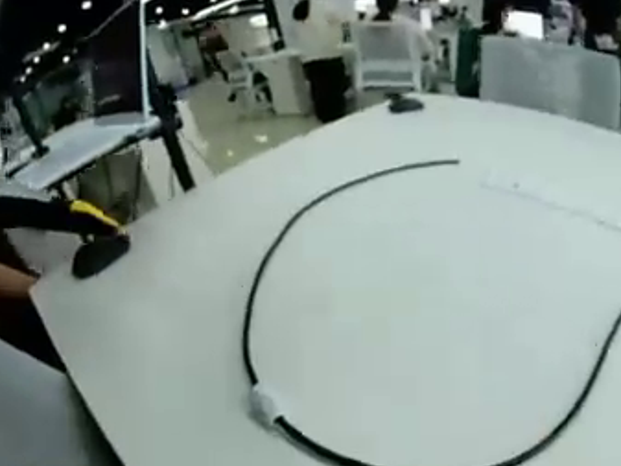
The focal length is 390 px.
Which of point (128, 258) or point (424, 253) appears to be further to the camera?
point (128, 258)

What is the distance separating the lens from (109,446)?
0.247 metres

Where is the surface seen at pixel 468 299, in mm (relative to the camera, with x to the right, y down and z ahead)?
(154, 57, 350)

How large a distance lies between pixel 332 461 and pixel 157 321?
0.244m

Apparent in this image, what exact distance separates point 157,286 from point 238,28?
16.697 ft

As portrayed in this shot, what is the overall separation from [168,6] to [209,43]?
857 millimetres

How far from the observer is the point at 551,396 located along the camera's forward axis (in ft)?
0.789

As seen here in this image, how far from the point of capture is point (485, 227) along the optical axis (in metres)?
0.457

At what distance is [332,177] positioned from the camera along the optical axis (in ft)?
2.113

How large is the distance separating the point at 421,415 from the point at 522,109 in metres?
1.033

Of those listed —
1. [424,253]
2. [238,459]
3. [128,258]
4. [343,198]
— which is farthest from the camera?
[343,198]

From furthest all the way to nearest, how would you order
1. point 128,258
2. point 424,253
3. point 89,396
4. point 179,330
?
point 128,258 > point 424,253 > point 179,330 > point 89,396

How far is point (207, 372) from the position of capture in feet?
1.013

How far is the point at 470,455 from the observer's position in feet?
0.704

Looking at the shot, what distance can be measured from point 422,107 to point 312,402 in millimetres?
923

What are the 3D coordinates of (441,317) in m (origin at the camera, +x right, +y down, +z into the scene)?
(0.120, 0.071, 0.334)

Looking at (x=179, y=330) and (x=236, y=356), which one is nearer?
(x=236, y=356)

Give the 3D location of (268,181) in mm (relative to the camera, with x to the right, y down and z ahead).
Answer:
(-71, -90, 672)

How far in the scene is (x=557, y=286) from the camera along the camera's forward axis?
34.5cm

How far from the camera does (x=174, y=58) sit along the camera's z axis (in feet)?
15.923

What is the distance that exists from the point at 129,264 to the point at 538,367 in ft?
1.644

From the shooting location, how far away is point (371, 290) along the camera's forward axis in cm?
38.0

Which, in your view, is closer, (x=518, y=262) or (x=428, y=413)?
(x=428, y=413)
